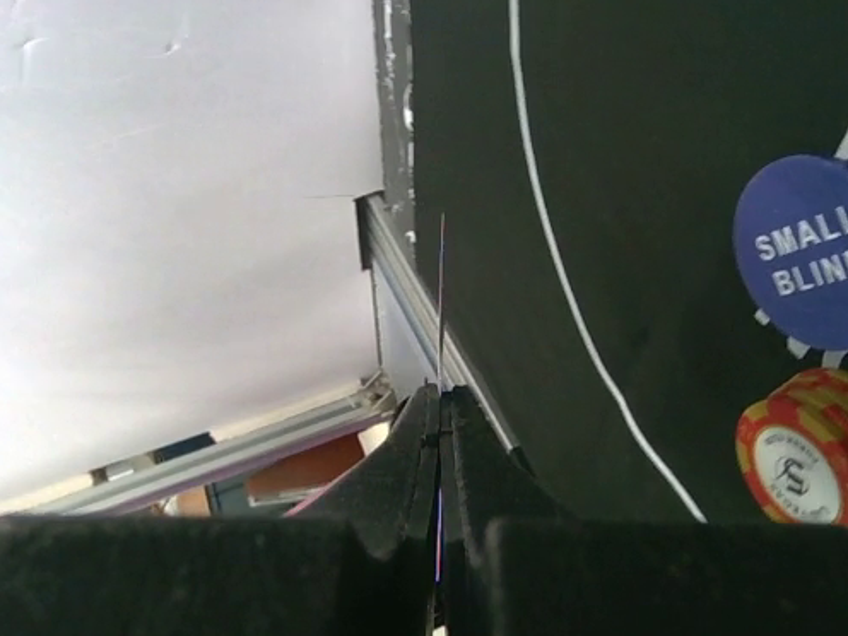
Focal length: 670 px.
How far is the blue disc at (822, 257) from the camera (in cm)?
16.3
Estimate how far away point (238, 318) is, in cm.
65.2
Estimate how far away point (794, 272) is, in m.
0.16
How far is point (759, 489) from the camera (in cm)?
18.0
